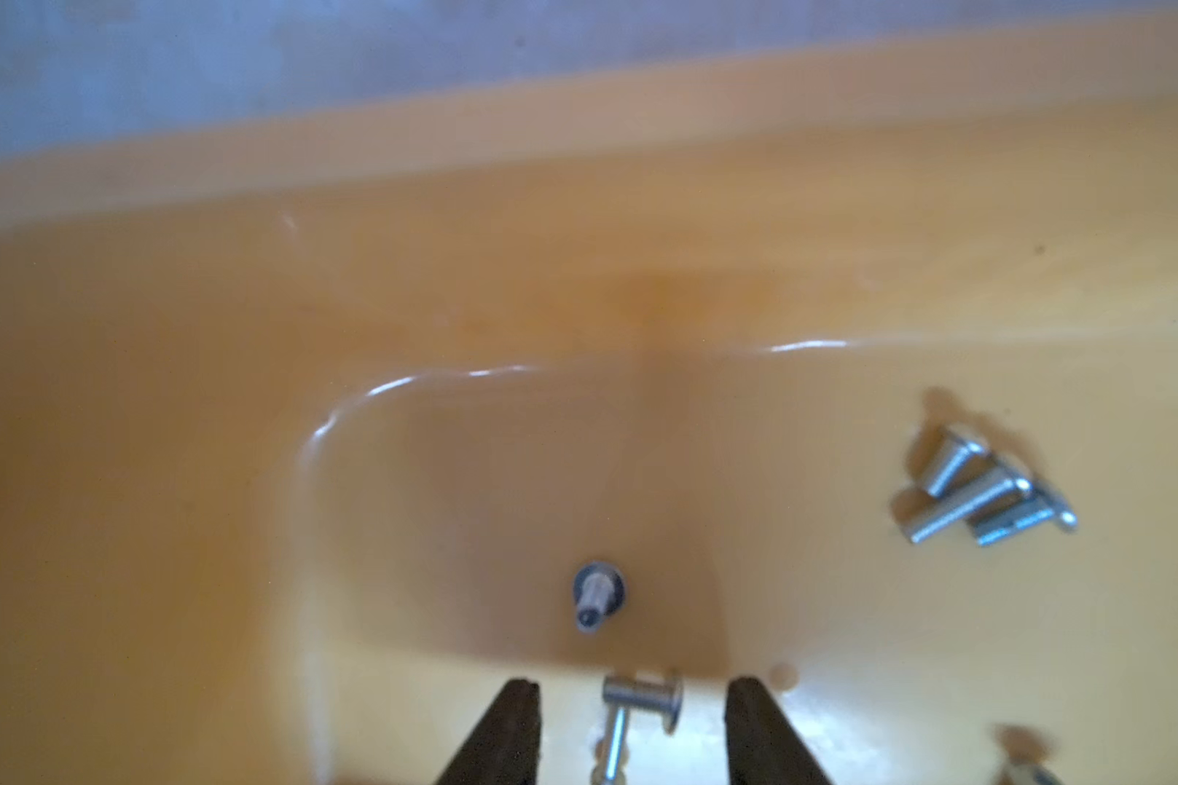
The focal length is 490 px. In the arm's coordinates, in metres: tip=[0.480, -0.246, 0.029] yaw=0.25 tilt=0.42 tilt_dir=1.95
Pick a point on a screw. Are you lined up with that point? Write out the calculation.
Screw: pixel (1005, 480)
Going straight down, the gripper lands at: (628, 678)
Offset right in the image ≈ 0.072 m
Offset up in the image ≈ 0.042 m
Image right, in the arm's axes = (cos(yaw), sin(yaw)) = (cos(0.25), sin(0.25)) = (0.969, 0.247)
Image up, in the arm's axes = (-sin(yaw), cos(yaw)) = (-0.247, 0.969)
Move = offset right · image right + offset up · image up = 0.072 · (0.969, 0.247) + 0.042 · (-0.247, 0.969) = (0.059, 0.058) m
New position = tip + move = (0.480, -0.246) + (0.059, 0.058) = (0.539, -0.188) m
Distance to move = √(0.059² + 0.058²) = 0.083 m
Lined up (within 0.02 m)? 0.083 ≥ 0.02, so no
